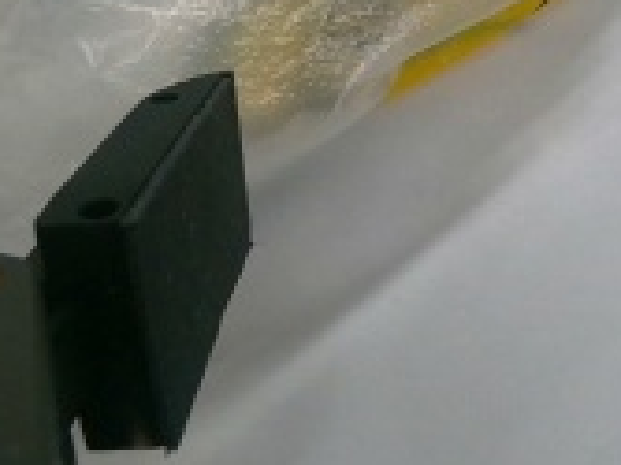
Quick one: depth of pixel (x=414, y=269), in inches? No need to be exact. ~6in
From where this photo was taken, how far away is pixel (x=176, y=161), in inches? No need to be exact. ~3in
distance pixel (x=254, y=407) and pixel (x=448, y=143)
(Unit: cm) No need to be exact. ~7cm
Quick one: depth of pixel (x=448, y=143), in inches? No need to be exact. ~7in
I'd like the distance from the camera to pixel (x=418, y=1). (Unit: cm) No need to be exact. ~14cm
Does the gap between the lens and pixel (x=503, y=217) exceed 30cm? no
